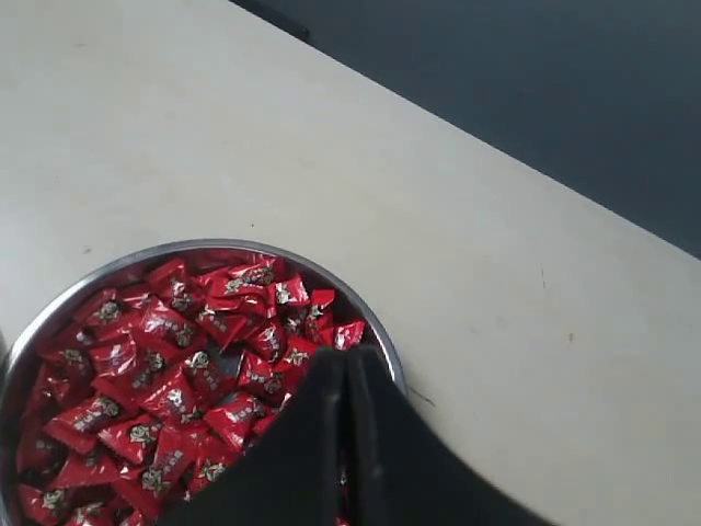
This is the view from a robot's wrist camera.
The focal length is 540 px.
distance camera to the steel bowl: 31 cm
